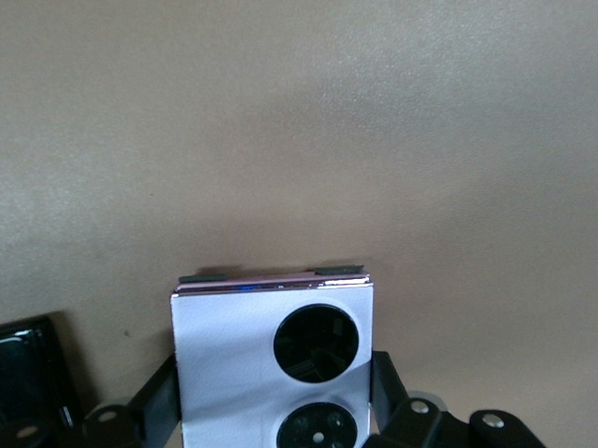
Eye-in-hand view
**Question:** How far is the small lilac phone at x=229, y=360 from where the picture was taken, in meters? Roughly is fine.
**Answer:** Maybe 0.13 meters.

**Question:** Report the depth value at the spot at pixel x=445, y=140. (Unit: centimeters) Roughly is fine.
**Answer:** Roughly 14 centimeters from the viewpoint.

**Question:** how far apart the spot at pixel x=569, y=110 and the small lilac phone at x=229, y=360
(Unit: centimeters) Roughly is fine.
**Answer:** They're about 17 centimeters apart.

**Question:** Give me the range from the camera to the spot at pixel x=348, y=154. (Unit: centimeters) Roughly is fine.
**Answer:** Somewhere near 14 centimeters.

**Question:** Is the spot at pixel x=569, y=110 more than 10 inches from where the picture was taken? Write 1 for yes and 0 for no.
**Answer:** 0

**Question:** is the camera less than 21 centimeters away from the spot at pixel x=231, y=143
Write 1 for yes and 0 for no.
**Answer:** 1

